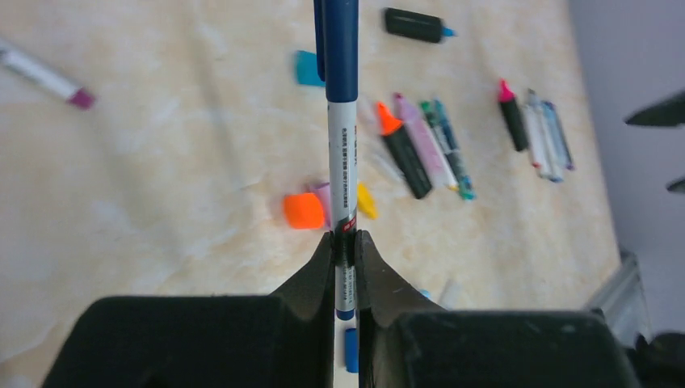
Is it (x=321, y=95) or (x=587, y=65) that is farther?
(x=587, y=65)

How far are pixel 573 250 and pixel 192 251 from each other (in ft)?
1.802

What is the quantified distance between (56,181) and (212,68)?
11.6 centimetres

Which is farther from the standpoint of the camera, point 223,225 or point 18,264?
point 223,225

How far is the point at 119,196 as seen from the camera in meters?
0.204

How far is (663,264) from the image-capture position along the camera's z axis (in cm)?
65.4

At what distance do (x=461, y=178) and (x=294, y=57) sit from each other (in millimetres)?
216

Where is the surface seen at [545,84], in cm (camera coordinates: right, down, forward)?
(30.6, -17.0, 53.6)

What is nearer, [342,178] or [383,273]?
[383,273]

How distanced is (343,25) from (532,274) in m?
0.465

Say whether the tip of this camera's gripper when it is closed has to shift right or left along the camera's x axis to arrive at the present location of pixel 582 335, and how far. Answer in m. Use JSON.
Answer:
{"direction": "right", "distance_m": 0.022}

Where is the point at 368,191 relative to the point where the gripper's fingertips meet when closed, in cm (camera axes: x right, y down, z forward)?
(1.8, -2.1, 16.4)

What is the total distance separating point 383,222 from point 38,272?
239 mm

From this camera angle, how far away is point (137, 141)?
0.212 m

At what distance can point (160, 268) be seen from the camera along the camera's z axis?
21.3 centimetres

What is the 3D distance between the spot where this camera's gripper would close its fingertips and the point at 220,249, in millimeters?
122

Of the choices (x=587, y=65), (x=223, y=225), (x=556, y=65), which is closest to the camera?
(x=223, y=225)

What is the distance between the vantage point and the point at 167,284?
0.214 m

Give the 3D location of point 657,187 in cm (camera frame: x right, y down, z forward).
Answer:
(56.4, -1.3, 62.9)

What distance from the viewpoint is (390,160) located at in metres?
0.330

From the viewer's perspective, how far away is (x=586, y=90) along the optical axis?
0.668 meters

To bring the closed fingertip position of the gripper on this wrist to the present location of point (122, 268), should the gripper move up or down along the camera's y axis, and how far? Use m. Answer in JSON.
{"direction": "down", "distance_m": 0.024}

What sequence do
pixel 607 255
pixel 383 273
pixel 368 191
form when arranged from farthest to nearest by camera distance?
pixel 607 255 → pixel 368 191 → pixel 383 273

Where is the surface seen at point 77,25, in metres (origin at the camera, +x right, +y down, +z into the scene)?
(-0.157, -0.097, 0.199)

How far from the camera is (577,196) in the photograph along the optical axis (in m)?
0.562

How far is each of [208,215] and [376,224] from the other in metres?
0.146

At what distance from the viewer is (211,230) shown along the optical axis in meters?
0.232
